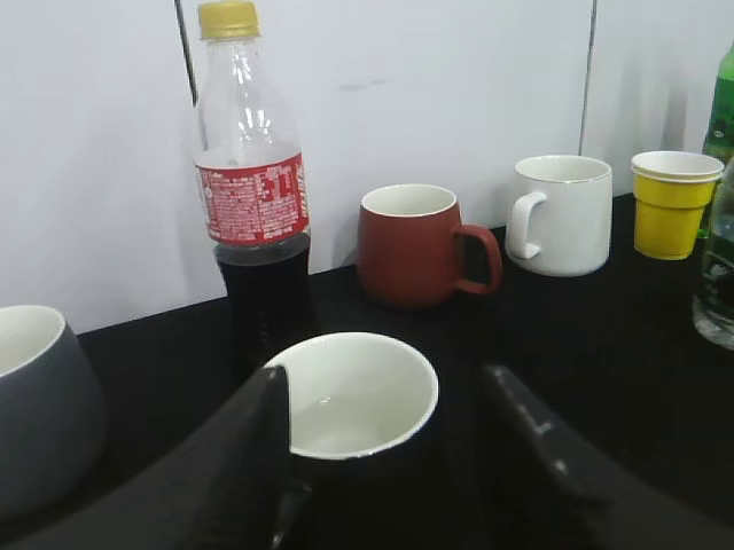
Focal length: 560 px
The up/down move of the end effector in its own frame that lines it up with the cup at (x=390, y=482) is 8 cm down.
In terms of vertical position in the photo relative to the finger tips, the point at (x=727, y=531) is further down.
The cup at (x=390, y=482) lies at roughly 21 cm from the camera.
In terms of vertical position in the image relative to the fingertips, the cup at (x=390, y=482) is further down.
